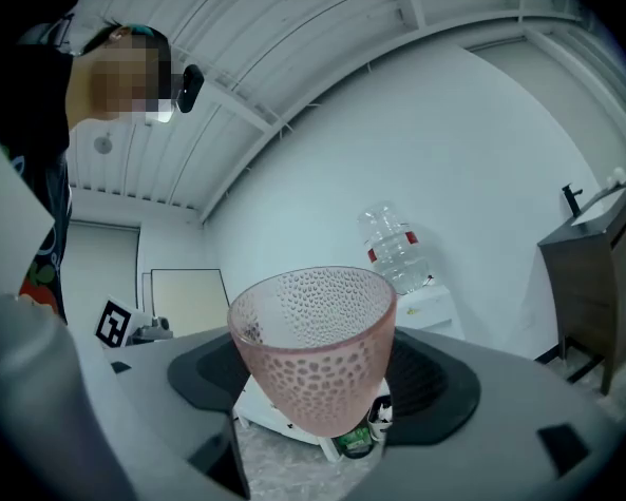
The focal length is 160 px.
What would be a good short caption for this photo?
Gripper holding a pink textured cup
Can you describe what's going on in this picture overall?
A translucent pink cup with a dimpled texture is held between the dark pads of a gripper, seen through a wide fisheye lens. Behind it is a white-walled room with a large clear water bottle on a white stand and a dark cabinet off to the right. A person with a blurred face, wearing a dark top, stands at the upper left.
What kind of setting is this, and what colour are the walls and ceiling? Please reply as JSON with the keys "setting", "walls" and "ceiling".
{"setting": "indoor room", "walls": "white", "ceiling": "white"}
Q: distance between the surface at (x=183, y=196) and the pink dimpled cup seen at (x=314, y=342), in feet? A rough figure will do. Format: JSON
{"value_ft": 9}
